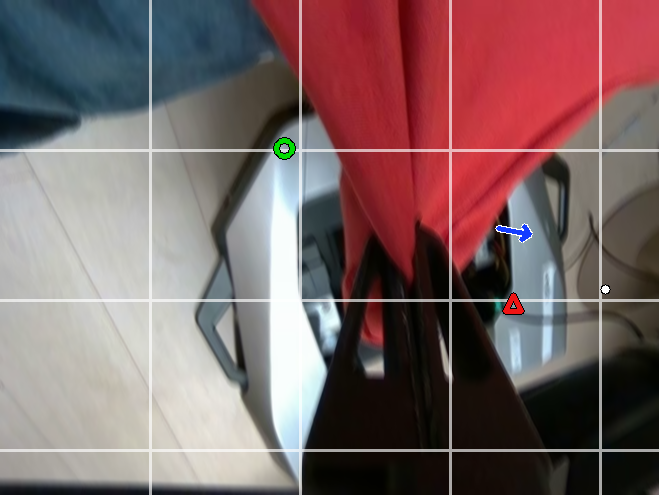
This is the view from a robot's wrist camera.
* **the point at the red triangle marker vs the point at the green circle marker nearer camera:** the point at the green circle marker
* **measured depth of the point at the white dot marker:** 45 inches
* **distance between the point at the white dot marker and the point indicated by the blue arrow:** 26 inches
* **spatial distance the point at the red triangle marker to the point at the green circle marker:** 18 inches
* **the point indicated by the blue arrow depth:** 27 inches
